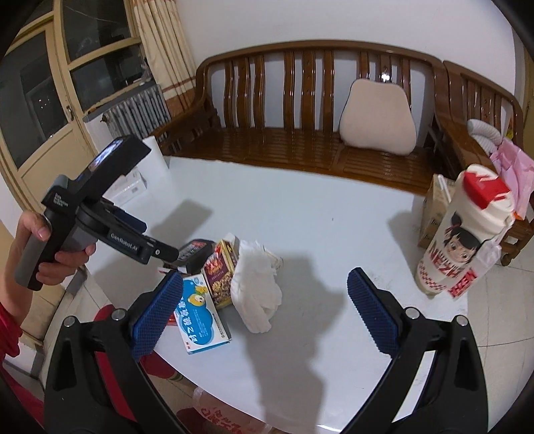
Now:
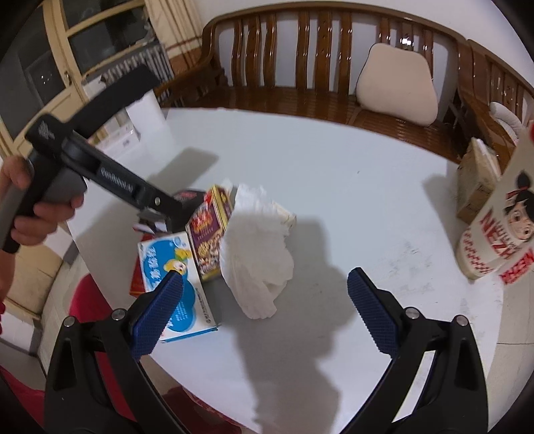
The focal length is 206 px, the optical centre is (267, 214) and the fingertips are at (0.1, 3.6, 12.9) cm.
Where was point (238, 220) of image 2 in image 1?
[242, 265]
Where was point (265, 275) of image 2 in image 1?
[262, 302]
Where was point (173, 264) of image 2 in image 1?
[194, 297]
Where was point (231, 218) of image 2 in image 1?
[236, 265]
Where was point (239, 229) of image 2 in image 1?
[243, 272]
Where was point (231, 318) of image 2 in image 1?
[239, 334]
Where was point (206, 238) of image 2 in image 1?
[218, 278]
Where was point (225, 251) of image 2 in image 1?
[234, 286]
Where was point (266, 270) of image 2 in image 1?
[262, 299]
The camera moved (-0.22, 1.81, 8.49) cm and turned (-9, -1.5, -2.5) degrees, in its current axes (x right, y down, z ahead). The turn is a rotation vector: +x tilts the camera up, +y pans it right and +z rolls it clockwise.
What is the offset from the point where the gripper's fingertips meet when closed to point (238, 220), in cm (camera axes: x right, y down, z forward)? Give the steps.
Same point in image 1: (242, 265)
Lens distortion: too large to triangulate
Depth by eye ≈ 16.7 cm
Right of the camera = (x - centre x) * depth / focal length = (238 - 267) * 16.7 / 206 = -2.4 cm
Down from the camera = (y - centre y) * depth / focal length = (220 - 214) * 16.7 / 206 = 0.5 cm
From the fingertips = (right, down, depth) - fingertips = (-2.4, 0.5, 16.7) - (0.1, 3.6, 12.9) = (-2.5, -3.1, 3.8) cm
Would closing now pinch that exact spot? no
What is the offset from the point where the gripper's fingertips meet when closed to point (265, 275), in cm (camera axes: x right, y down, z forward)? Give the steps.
Same point in image 1: (262, 302)
Lens distortion: too large to triangulate
Depth by eye ≈ 16.8 cm
Right of the camera = (x - centre x) * depth / focal length = (265 - 267) * 16.8 / 206 = -0.2 cm
Down from the camera = (y - centre y) * depth / focal length = (275 - 214) * 16.8 / 206 = 5.0 cm
From the fingertips = (right, down, depth) - fingertips = (-0.2, 5.0, 16.8) - (0.1, 3.6, 12.9) = (-0.3, 1.4, 3.9) cm
Would closing now pinch that exact spot? no
